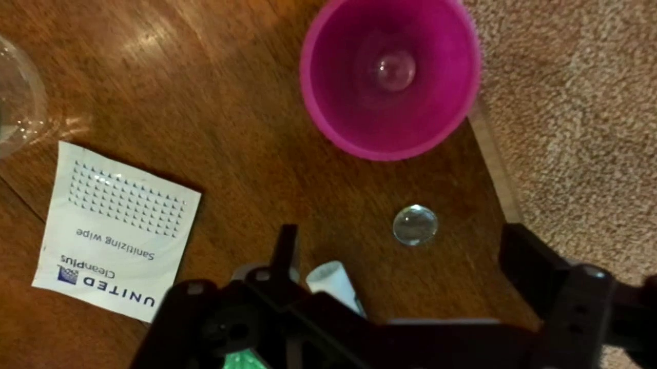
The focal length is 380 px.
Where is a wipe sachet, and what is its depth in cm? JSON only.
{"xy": [117, 231], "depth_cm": 17.9}
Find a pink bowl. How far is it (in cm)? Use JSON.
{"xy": [378, 150], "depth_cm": 13.7}
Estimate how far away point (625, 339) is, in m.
0.11
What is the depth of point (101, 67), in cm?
15.6
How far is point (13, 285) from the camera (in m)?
0.19
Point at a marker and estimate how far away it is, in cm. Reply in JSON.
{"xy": [336, 285], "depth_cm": 17.5}
